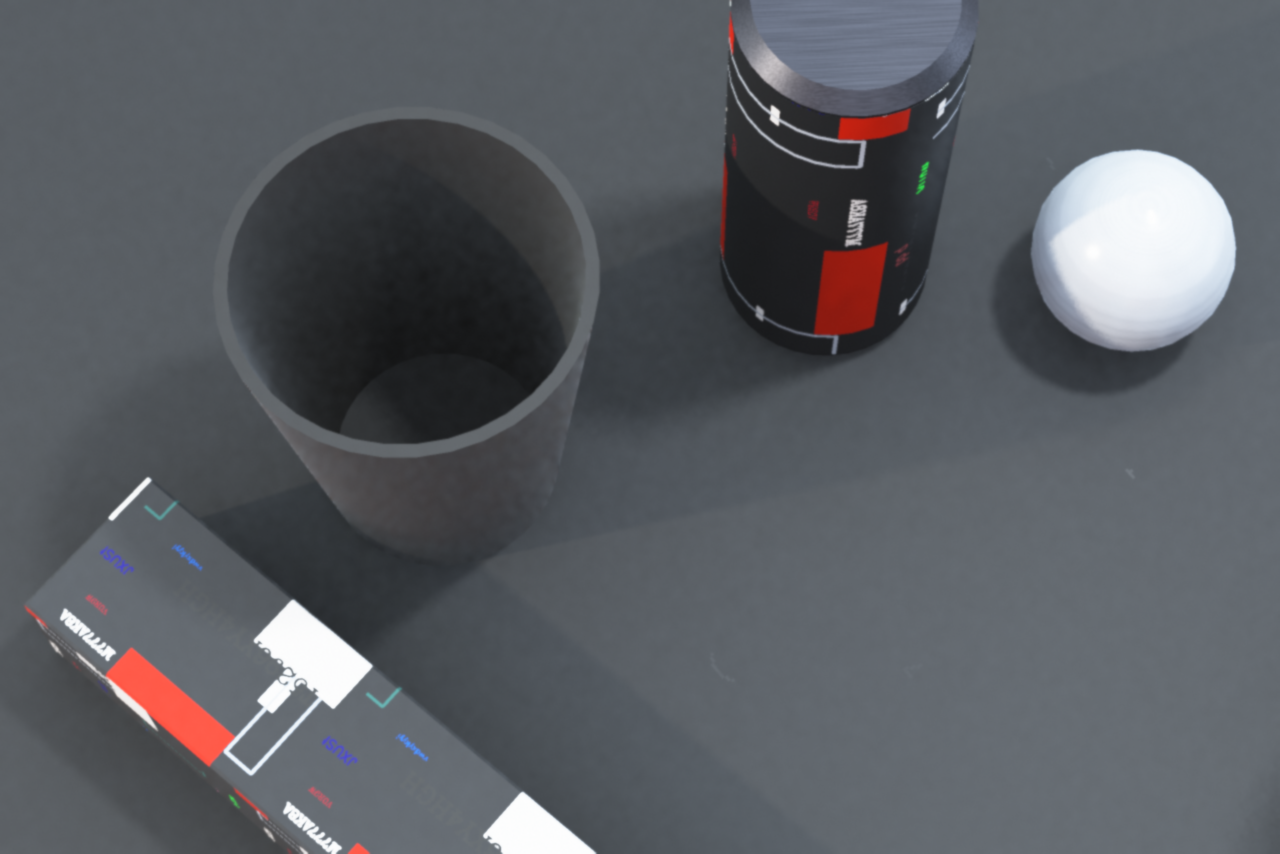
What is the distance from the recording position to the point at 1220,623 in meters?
0.67

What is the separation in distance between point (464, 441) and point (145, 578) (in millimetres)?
105

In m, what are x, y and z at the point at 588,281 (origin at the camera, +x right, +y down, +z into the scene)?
(-0.011, -0.031, 0.593)

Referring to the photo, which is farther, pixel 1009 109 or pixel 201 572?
pixel 1009 109

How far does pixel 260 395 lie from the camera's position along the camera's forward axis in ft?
1.92

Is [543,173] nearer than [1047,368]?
Yes

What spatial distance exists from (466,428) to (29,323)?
0.384 ft

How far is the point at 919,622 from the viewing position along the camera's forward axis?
67.4cm

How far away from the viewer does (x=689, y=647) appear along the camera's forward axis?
0.67 meters

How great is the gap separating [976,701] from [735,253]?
123 mm

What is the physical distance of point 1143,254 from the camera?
0.66 m

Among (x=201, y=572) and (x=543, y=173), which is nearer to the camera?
(x=543, y=173)

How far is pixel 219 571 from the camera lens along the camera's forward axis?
64.3 cm

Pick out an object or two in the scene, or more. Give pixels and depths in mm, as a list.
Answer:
- can (837, 162): 599 mm

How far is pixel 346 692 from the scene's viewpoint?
63.1cm

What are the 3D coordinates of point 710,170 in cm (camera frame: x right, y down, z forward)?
(1.8, -6.7, 72.1)

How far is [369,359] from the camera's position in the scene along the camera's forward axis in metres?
0.69

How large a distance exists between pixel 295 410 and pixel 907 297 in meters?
0.15
